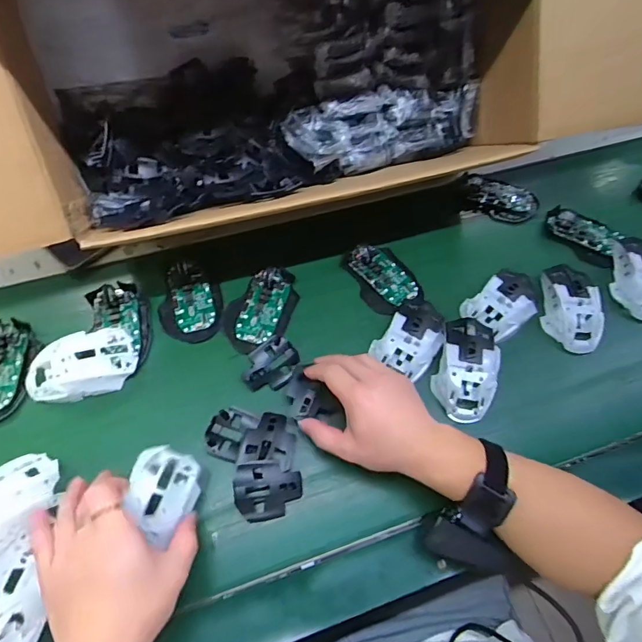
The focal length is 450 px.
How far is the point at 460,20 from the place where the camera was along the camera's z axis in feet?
1.744

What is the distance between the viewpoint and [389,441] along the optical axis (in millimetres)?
404

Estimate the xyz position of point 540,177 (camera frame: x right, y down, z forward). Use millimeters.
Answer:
(455, -297, 924)

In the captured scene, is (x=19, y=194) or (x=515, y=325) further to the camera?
(x=515, y=325)

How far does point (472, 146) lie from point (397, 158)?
11.4 cm

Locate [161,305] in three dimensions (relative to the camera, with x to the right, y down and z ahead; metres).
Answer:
(-0.191, -0.018, 0.537)

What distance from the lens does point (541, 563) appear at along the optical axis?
386 millimetres

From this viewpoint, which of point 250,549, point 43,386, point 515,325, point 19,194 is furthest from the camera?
point 515,325

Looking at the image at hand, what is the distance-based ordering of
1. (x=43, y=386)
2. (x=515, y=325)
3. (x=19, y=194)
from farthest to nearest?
1. (x=515, y=325)
2. (x=43, y=386)
3. (x=19, y=194)

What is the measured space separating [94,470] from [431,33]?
625mm

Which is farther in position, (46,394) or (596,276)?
(596,276)

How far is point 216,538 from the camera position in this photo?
0.426 metres

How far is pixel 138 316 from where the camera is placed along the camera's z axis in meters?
0.530

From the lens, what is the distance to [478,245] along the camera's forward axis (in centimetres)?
64.0

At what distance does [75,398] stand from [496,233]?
565 millimetres

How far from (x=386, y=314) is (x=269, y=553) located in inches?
11.17

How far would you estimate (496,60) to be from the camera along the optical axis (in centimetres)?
52.3

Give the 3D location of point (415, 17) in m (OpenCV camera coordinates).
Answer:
(0.108, -0.346, 0.508)

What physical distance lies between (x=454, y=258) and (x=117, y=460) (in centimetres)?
52.6

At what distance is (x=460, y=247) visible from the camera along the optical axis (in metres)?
0.660

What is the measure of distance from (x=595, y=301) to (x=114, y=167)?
564 millimetres

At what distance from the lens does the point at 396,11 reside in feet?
1.663
